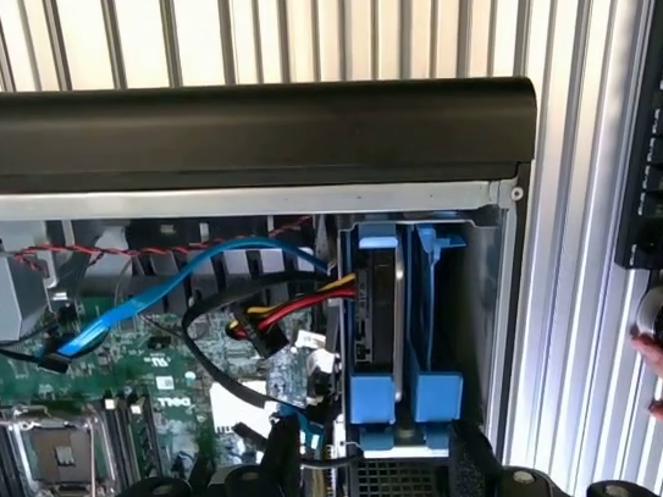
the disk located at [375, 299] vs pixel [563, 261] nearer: The disk located at [375, 299].
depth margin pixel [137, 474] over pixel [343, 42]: 0.07 m.
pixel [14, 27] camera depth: 0.33 m.
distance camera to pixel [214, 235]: 0.26 m.
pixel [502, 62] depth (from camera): 0.33 m.
